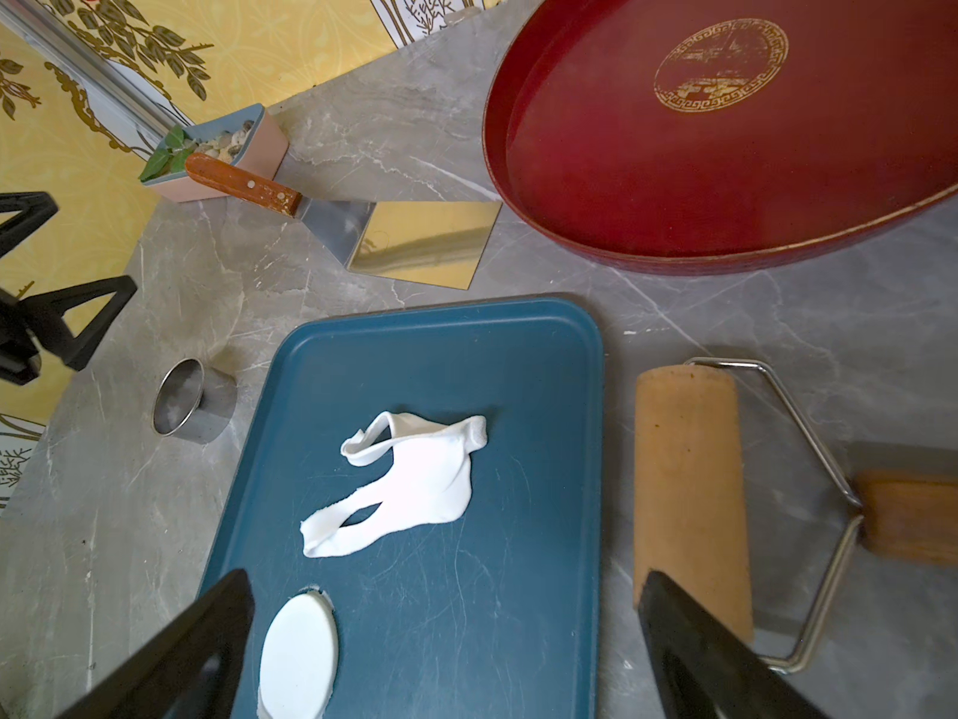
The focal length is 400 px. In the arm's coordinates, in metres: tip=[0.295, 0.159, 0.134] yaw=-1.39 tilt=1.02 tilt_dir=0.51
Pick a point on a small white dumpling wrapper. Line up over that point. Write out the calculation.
Small white dumpling wrapper: at (300, 645)
Where the gripper would land: (562, 588)
Offset right in the picture ~ -0.159 m
Offset up in the picture ~ -0.031 m
Picture right, in the arm's axes = (cos(yaw), sin(yaw)) = (cos(-1.39), sin(-1.39)) = (0.180, -0.984)
Picture up, in the arm's axes = (-sin(yaw), cos(yaw)) = (0.984, 0.180)
Move = offset right * picture right + offset up * picture up = -0.159 * (0.180, -0.984) + (-0.031) * (0.984, 0.180) = (-0.059, 0.151) m
Goal = tip + move = (0.295, 0.159) + (-0.059, 0.151) = (0.236, 0.310) m
Length of the move = sqrt((-0.059)**2 + 0.151**2) = 0.162 m
Lined up already (within 0.02 m)? 0.162 >= 0.02, so no
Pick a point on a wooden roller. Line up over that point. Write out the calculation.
Wooden roller: at (691, 543)
Where the gripper would land: (562, 588)
Offset right in the picture ~ 0.057 m
Offset up in the picture ~ 0.014 m
Picture right, in the arm's axes = (cos(yaw), sin(yaw)) = (cos(-1.39), sin(-1.39)) = (0.180, -0.984)
Picture up, in the arm's axes = (-sin(yaw), cos(yaw)) = (0.984, 0.180)
Move = offset right * picture right + offset up * picture up = 0.057 * (0.180, -0.984) + 0.014 * (0.984, 0.180) = (0.024, -0.054) m
Goal = tip + move = (0.295, 0.159) + (0.024, -0.054) = (0.319, 0.105) m
Length of the move = sqrt(0.024**2 + (-0.054)**2) = 0.059 m
Lined up already (within 0.02 m)? 0.059 >= 0.02, so no
